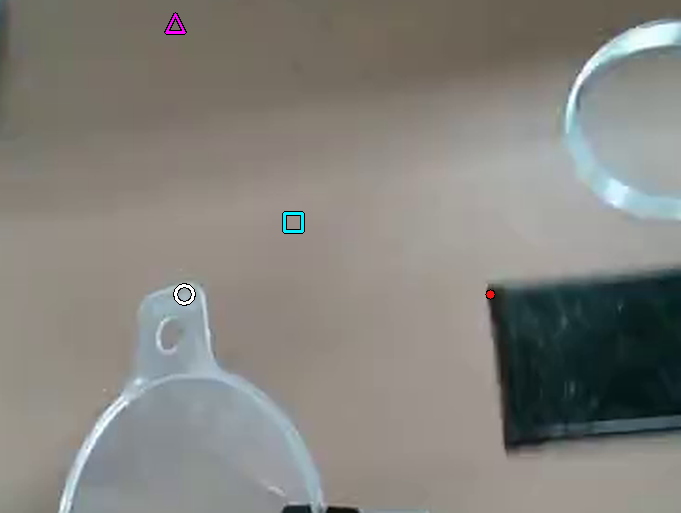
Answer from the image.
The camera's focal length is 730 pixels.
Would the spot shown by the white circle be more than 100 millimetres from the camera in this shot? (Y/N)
Y
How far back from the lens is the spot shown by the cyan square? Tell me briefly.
641 millimetres, roughly.
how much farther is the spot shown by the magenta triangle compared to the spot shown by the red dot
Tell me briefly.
My estimate is 179 millimetres.
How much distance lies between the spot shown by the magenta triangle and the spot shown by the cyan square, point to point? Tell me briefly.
roughly 267 millimetres
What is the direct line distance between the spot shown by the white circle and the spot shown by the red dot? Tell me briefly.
~407 millimetres
